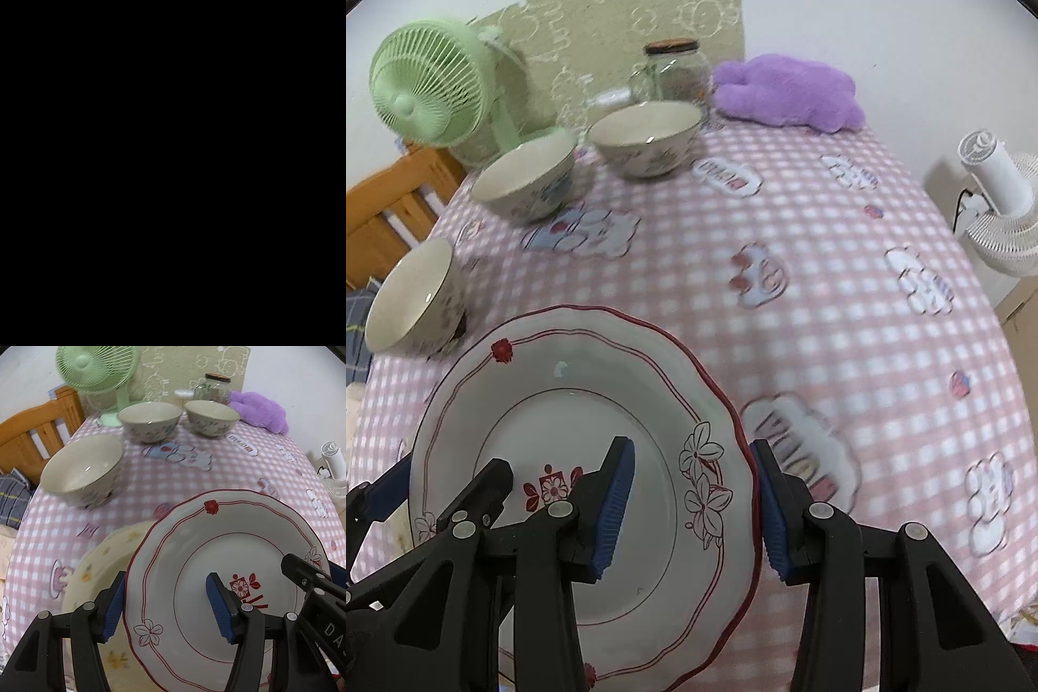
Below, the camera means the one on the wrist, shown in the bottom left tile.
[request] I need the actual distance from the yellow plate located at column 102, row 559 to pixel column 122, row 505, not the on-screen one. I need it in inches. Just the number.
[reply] 4
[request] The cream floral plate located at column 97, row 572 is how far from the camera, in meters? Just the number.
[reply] 0.14
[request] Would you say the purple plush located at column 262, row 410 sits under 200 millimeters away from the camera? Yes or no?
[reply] No.
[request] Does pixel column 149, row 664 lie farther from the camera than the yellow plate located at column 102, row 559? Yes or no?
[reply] No.
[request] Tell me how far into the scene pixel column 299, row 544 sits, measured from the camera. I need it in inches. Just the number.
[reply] 5
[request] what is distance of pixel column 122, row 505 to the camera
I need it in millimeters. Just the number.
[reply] 232
